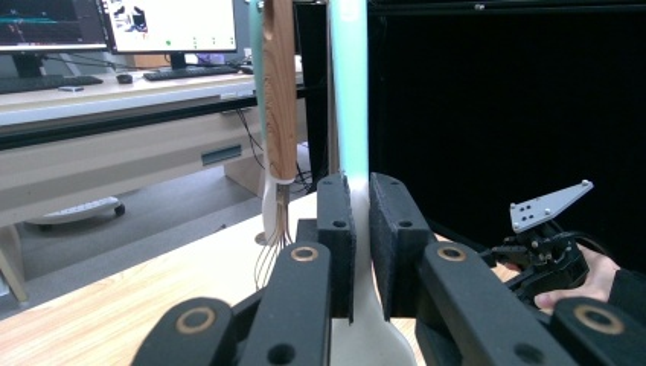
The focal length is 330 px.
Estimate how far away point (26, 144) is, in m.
0.88
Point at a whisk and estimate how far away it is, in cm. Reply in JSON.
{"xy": [281, 118], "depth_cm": 19.8}
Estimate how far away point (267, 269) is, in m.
0.55
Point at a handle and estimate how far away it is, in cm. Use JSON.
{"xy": [279, 80], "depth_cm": 18.9}
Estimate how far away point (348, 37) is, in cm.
9.5
